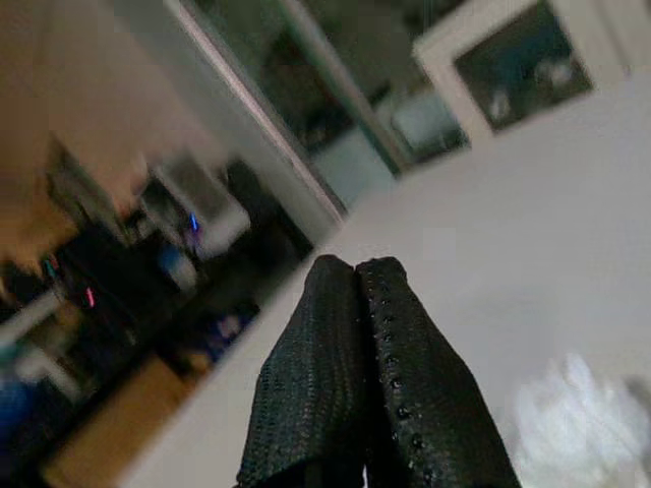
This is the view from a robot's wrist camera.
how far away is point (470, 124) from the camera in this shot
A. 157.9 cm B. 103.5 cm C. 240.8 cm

B. 103.5 cm

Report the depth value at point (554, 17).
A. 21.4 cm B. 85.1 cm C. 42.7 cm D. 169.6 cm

B. 85.1 cm

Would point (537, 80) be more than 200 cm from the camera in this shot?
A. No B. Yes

A. No

